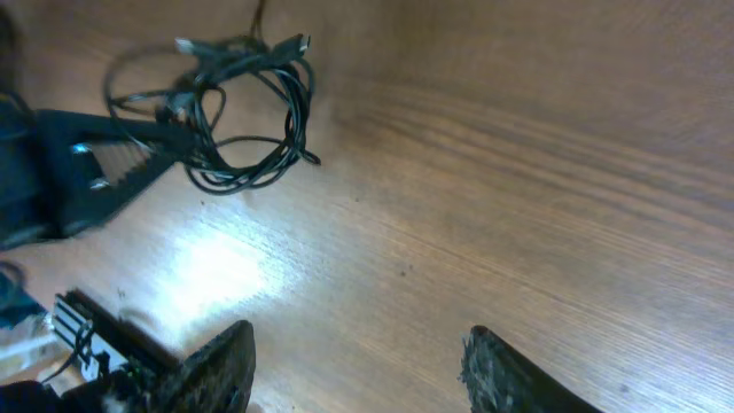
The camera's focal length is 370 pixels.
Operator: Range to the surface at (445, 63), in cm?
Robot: 27.3 cm.
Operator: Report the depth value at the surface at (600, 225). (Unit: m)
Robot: 0.233 m.
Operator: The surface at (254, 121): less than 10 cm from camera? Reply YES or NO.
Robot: NO.
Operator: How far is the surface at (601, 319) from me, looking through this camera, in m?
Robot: 0.235 m.
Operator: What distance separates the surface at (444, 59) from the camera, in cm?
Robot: 27.4 cm.
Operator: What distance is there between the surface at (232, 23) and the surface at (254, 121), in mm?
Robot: 103 mm.
